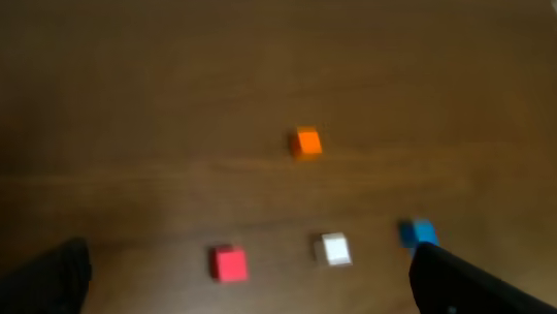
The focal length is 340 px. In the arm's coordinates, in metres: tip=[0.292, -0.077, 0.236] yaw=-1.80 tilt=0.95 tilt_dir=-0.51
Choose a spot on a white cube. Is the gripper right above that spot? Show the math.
White cube: at (337, 253)
Where the gripper would land: (165, 276)
Error right in the picture ≈ 0.169 m
Error up in the picture ≈ 0.029 m
Picture right, in the arm's axes = (cos(yaw), sin(yaw)) = (cos(-1.80), sin(-1.80)) = (-0.227, -0.974)
Picture up, in the arm's axes = (-sin(yaw), cos(yaw)) = (0.974, -0.227)
Move = error right × picture right + error up × picture up = 0.169 × (-0.227, -0.974) + 0.029 × (0.974, -0.227) = (-0.010, -0.171) m
New position = tip + move = (0.292, -0.077) + (-0.010, -0.171) = (0.282, -0.248) m
Length of the move = √((-0.010)² + (-0.171)²) = 0.171 m
Lined up (within 0.02 m)? 0.171 ≥ 0.02, so no
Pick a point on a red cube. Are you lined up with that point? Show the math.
Red cube: at (229, 260)
Where the gripper would land: (165, 276)
Error right in the picture ≈ 0.054 m
Error up in the picture ≈ 0.016 m
Picture right, in the arm's axes = (cos(yaw), sin(yaw)) = (cos(-1.80), sin(-1.80)) = (-0.227, -0.974)
Picture up, in the arm's axes = (-sin(yaw), cos(yaw)) = (0.974, -0.227)
Move = error right × picture right + error up × picture up = 0.054 × (-0.227, -0.974) + 0.016 × (0.974, -0.227) = (0.003, -0.056) m
New position = tip + move = (0.292, -0.077) + (0.003, -0.056) = (0.295, -0.133) m
Length of the move = √(0.003² + (-0.056)²) = 0.056 m
Lined up (within 0.02 m)? 0.056 ≥ 0.02, so no
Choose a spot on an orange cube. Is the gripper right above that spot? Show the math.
Orange cube: at (305, 143)
Where the gripper would land: (165, 276)
Error right in the picture ≈ 0.138 m
Error up in the picture ≈ 0.149 m
Picture right, in the arm's axes = (cos(yaw), sin(yaw)) = (cos(-1.80), sin(-1.80)) = (-0.227, -0.974)
Picture up, in the arm's axes = (-sin(yaw), cos(yaw)) = (0.974, -0.227)
Move = error right × picture right + error up × picture up = 0.138 × (-0.227, -0.974) + 0.149 × (0.974, -0.227) = (0.114, -0.168) m
New position = tip + move = (0.292, -0.077) + (0.114, -0.168) = (0.406, -0.245) m
Length of the move = √(0.114² + (-0.168)²) = 0.203 m
Lined up (within 0.02 m)? 0.203 ≥ 0.02, so no
